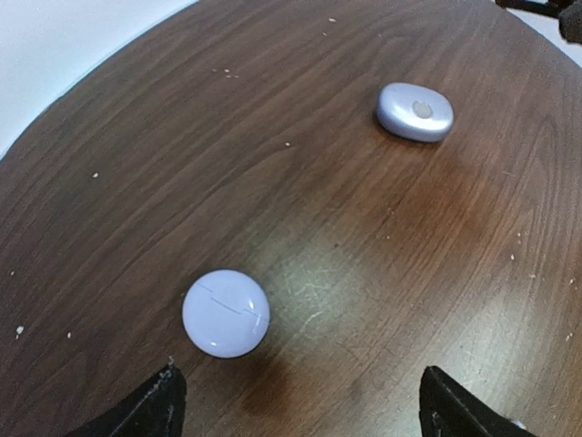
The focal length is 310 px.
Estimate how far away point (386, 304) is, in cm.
18.1
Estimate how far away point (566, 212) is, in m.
0.212
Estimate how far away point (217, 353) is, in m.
0.153
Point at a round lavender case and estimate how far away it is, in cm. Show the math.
Location: (225, 312)
Edges: (226, 269), (226, 358)
Span in the image = 358 - 269 = 89 px
Physical span: about 4.9 cm
Depth = focal length * physical span / span in the image = 310 * 4.9 / 89 = 17.1 cm
